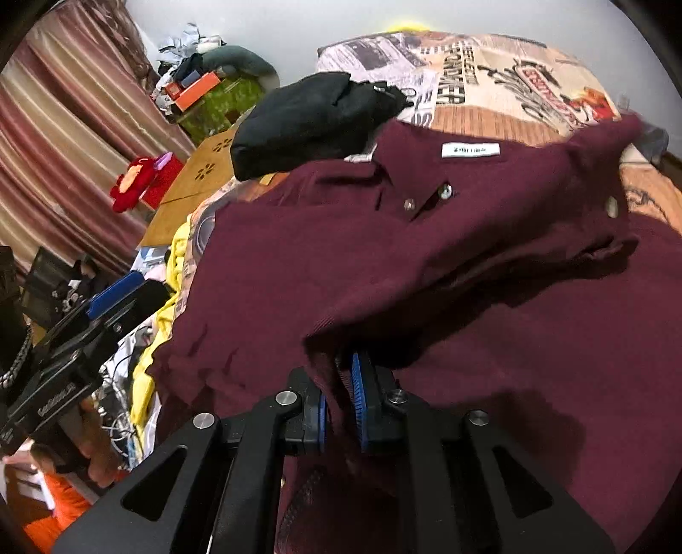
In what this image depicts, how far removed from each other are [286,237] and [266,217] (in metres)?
0.059

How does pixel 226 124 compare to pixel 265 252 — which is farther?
pixel 226 124

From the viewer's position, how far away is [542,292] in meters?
0.118

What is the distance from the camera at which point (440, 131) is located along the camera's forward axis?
0.244 meters

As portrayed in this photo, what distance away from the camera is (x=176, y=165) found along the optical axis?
95.9 cm

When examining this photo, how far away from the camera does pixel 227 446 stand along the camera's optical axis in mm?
62

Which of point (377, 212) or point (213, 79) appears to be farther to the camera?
point (213, 79)

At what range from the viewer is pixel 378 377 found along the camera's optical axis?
9.1 centimetres

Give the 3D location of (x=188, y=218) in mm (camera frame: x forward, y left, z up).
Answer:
(409, 256, 113)

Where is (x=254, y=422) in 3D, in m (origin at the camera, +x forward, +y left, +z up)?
(0.066, 0.023, -0.041)

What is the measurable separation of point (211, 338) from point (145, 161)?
3.730 ft

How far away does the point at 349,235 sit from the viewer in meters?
0.216

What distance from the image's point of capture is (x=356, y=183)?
0.241m

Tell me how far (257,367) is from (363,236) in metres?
0.131

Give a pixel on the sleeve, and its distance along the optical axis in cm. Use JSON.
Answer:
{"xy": [489, 264], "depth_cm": 11.4}

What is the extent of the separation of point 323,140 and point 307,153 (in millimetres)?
33

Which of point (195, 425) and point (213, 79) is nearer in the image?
point (195, 425)

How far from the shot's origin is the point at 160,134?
1254 mm
